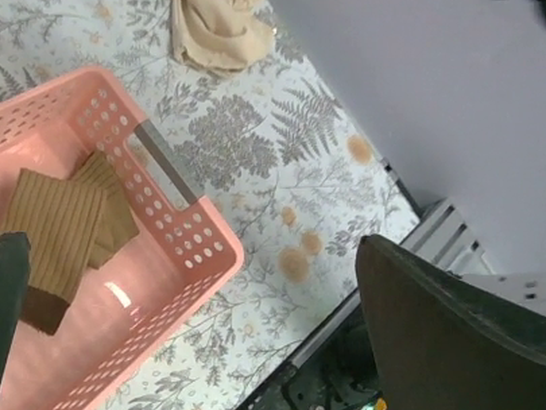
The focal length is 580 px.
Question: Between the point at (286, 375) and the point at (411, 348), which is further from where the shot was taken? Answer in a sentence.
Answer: Of the point at (411, 348) and the point at (286, 375), the one sitting further away is the point at (286, 375).

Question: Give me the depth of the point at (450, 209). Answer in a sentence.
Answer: Relative to the camera, the point at (450, 209) sits at a depth of 83.8 centimetres.

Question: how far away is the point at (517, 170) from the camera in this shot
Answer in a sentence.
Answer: From the lens, the point at (517, 170) is about 77.5 centimetres away.

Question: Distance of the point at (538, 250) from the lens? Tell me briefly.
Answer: The point at (538, 250) sits 80.6 centimetres from the camera.

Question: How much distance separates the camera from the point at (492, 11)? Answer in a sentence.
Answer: From the viewpoint of this photo, the point at (492, 11) is 70.3 centimetres away.

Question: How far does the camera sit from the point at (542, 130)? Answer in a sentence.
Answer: From the lens, the point at (542, 130) is about 73.5 centimetres away.

